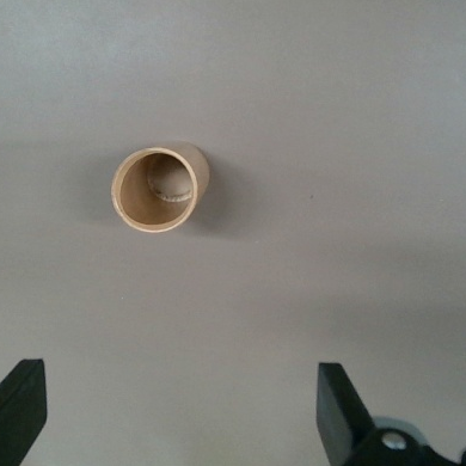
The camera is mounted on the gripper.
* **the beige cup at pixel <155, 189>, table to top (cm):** 12.6
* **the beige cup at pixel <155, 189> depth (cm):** 54.7
